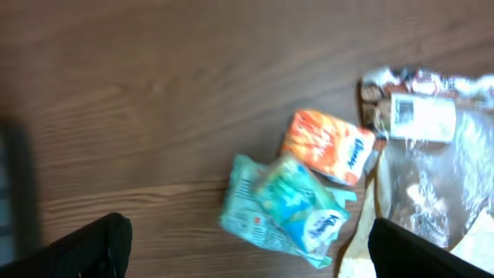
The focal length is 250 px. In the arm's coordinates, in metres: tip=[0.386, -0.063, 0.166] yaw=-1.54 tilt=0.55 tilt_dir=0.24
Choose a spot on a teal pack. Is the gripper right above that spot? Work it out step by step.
Teal pack: at (285, 205)
Going straight down, the gripper lands at: (264, 191)
Error right in the image ≈ 0.019 m
Error up in the image ≈ -0.011 m
Image right, in the arm's axes = (cos(yaw), sin(yaw)) = (cos(-1.54), sin(-1.54)) = (0.031, -1.000)
Image up, in the arm's axes = (-sin(yaw), cos(yaw)) = (1.000, 0.031)
Move = error right * image right + error up * image up = 0.019 * (0.031, -1.000) + (-0.011) * (1.000, 0.031) = (-0.010, -0.019) m
New position = tip + move = (0.386, -0.063) + (-0.010, -0.019) = (0.376, -0.082) m
Length of the move = sqrt((-0.010)^2 + (-0.019)^2) = 0.021 m
Lined up (within 0.02 m)? 0.021 >= 0.02, so no
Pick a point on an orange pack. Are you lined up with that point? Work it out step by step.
Orange pack: at (328, 147)
Going straight down, the gripper lands at: (264, 191)
Error right in the image ≈ 0.058 m
Error up in the image ≈ 0.039 m
Image right, in the arm's axes = (cos(yaw), sin(yaw)) = (cos(-1.54), sin(-1.54)) = (0.031, -1.000)
Image up, in the arm's axes = (-sin(yaw), cos(yaw)) = (1.000, 0.031)
Move = error right * image right + error up * image up = 0.058 * (0.031, -1.000) + 0.039 * (1.000, 0.031) = (0.041, -0.057) m
New position = tip + move = (0.386, -0.063) + (0.041, -0.057) = (0.427, -0.120) m
Length of the move = sqrt(0.041^2 + (-0.057)^2) = 0.070 m
Lined up (within 0.02 m)? 0.070 >= 0.02, so no
